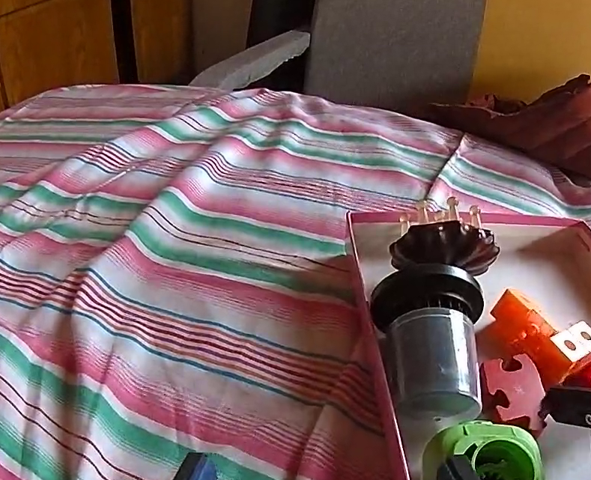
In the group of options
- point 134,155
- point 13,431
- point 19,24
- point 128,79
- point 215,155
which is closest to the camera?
point 13,431

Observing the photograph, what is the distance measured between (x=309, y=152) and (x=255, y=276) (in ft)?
0.613

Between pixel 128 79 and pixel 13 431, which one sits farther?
pixel 128 79

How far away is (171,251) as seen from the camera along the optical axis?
1.055 ft

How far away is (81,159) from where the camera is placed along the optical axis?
1.413 ft

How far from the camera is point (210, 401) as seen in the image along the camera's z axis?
21.6 centimetres

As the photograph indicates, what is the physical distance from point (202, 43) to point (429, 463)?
1.505 meters

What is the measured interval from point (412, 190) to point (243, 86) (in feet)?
1.684

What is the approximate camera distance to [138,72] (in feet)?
3.860

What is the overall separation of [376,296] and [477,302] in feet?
0.167

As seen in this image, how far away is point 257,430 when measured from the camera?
20.1cm

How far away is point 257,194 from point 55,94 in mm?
533

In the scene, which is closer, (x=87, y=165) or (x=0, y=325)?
(x=0, y=325)

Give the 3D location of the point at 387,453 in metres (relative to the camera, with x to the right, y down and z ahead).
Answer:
(0.041, 0.095, 0.187)

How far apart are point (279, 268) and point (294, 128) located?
22.6 centimetres

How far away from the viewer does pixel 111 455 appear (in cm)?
18.7

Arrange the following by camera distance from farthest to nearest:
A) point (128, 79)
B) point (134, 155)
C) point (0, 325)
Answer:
point (128, 79) → point (134, 155) → point (0, 325)

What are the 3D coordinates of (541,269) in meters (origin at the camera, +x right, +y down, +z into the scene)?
(0.176, 0.015, 0.299)

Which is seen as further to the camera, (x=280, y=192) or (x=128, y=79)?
(x=128, y=79)

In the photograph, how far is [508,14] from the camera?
836 mm

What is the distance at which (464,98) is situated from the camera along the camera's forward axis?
3.122 feet

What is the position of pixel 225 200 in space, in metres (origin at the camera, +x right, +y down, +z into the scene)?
(-0.057, -0.033, 0.375)

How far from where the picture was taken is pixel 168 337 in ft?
0.835
